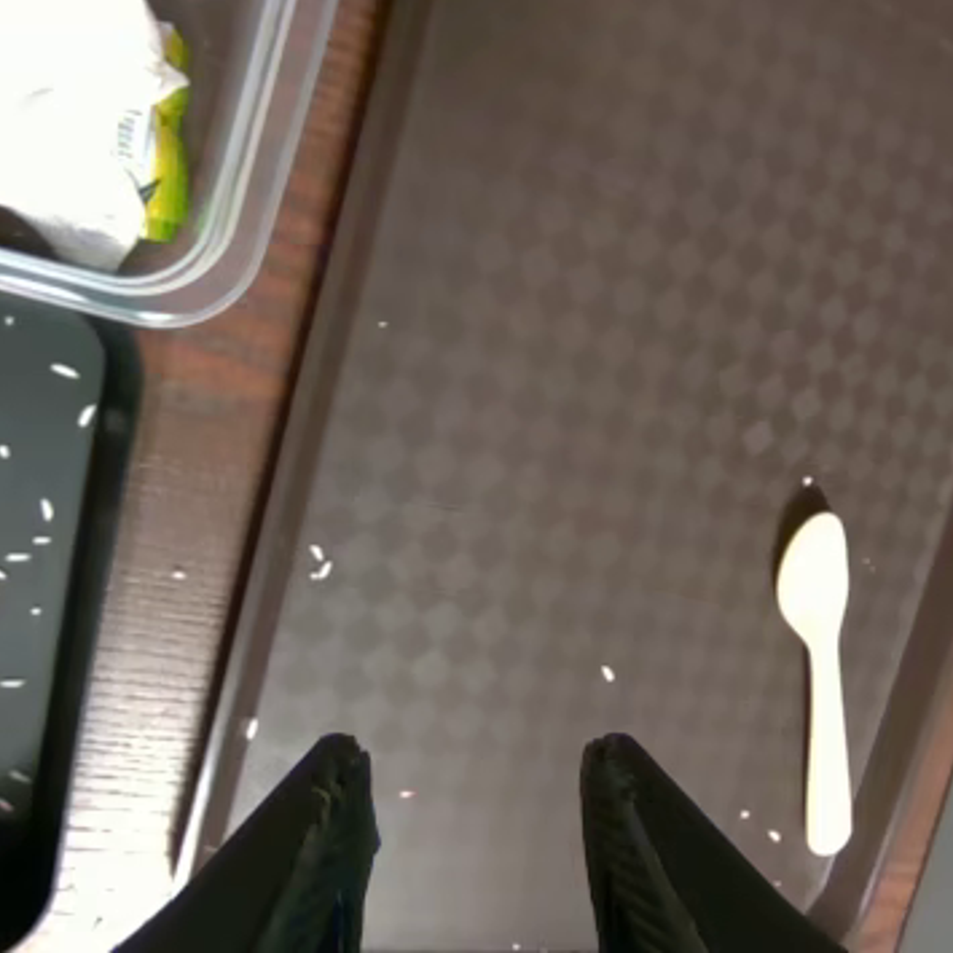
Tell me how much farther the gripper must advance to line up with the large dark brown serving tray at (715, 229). It's 9.6 inches.
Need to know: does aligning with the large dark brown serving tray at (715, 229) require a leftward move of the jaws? No.
